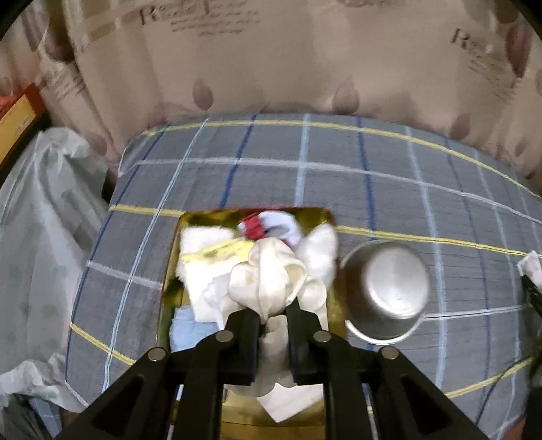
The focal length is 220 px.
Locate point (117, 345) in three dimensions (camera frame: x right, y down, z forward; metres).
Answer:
(-0.197, 0.156, 0.198)

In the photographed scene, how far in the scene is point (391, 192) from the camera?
0.297 metres

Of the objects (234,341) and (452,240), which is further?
(452,240)

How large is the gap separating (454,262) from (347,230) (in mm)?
173

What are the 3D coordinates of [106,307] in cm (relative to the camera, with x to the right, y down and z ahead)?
(-22.7, 11.6, 22.5)

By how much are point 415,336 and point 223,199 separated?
1.012 feet

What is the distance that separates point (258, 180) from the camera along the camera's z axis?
0.319 m

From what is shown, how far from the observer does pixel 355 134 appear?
36.3cm

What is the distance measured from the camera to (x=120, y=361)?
0.608ft

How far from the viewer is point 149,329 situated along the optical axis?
0.695 feet

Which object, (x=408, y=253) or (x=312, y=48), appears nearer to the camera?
(x=408, y=253)

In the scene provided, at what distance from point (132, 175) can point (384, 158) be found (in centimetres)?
45.7

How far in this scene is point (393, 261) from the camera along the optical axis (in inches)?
7.90

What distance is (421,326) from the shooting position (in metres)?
0.194

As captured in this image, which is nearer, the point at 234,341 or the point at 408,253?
the point at 234,341

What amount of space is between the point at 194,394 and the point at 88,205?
31.27 inches

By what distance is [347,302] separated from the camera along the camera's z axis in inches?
8.40

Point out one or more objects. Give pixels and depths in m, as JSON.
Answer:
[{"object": "steel bowl", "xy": [389, 291], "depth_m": 0.185}, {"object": "pale blue cloth", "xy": [184, 329], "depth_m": 0.181}, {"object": "gold-lined tray", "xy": [170, 273], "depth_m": 0.208}]
